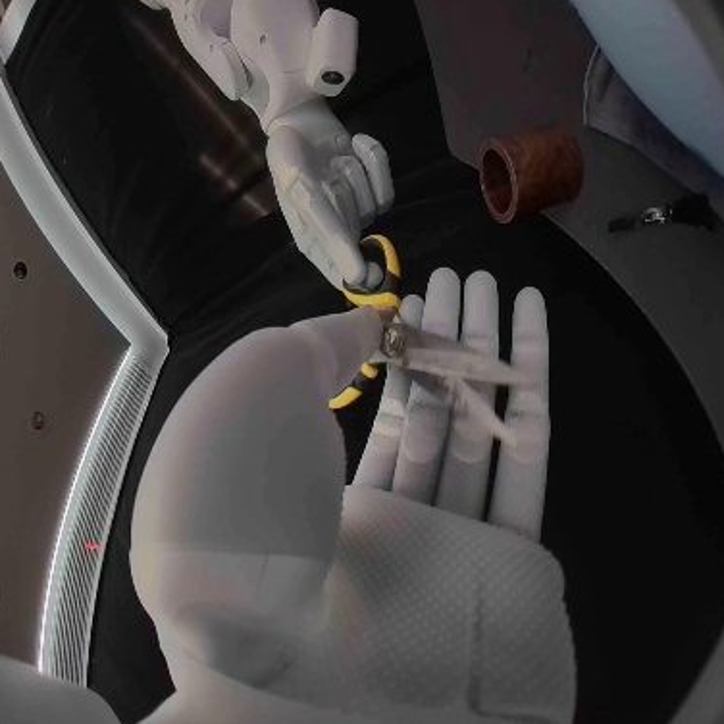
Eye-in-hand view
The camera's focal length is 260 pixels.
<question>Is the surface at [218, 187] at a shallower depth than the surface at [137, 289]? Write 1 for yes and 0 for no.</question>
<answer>1</answer>
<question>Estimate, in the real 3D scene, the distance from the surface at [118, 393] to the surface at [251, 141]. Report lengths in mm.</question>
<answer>1217 mm</answer>
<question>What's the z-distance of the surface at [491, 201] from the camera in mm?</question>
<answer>302 mm</answer>
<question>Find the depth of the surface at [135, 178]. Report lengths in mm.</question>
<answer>825 mm</answer>
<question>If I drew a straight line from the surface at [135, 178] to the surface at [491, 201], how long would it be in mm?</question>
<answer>1432 mm</answer>
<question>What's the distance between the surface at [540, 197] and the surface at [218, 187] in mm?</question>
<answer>1190 mm</answer>
